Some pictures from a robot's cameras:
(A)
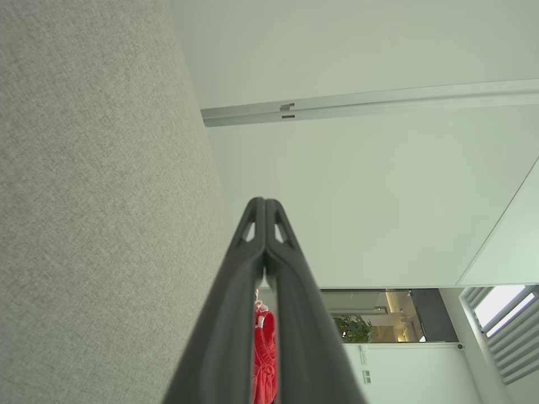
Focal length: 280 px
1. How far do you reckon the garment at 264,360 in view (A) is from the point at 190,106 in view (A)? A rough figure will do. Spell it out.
Four hundred forty-six millimetres
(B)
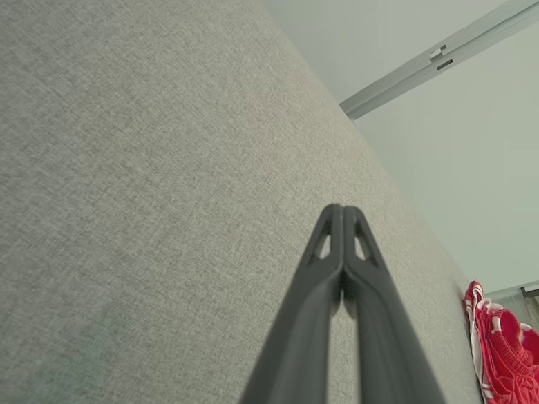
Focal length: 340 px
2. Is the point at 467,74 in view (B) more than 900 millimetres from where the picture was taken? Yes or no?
No
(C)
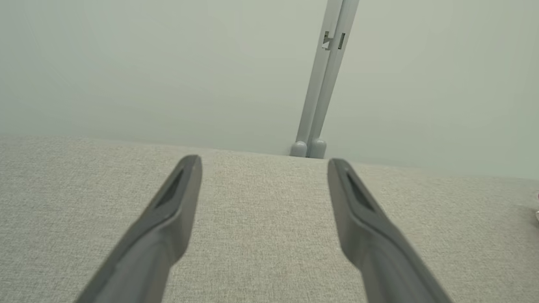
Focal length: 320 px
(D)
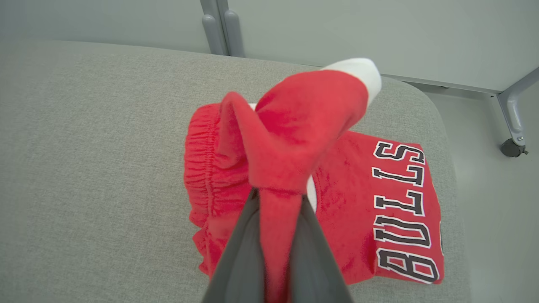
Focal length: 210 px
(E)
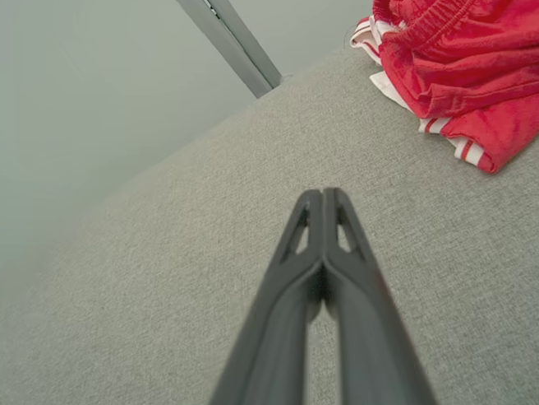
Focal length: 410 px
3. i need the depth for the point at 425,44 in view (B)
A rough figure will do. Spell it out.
Six hundred ten millimetres
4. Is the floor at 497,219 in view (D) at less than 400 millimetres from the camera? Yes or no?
No
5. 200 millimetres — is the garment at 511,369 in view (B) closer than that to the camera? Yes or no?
No
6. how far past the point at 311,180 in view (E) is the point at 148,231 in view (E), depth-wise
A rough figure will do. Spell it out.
One hundred two millimetres
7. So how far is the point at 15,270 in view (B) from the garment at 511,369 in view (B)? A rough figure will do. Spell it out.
Five hundred twenty-eight millimetres
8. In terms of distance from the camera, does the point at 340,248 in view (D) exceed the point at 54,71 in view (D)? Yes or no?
No
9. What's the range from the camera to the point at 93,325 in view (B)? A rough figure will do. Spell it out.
One hundred forty millimetres
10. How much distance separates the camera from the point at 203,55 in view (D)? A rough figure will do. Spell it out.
Three hundred twenty-five millimetres
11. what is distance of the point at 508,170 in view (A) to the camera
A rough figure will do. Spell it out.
Eight hundred forty-one millimetres
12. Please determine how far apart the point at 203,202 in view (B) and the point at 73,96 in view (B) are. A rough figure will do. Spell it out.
Seventy-four millimetres
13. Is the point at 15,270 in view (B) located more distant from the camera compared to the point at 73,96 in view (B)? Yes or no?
No
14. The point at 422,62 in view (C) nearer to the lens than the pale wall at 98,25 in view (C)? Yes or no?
No
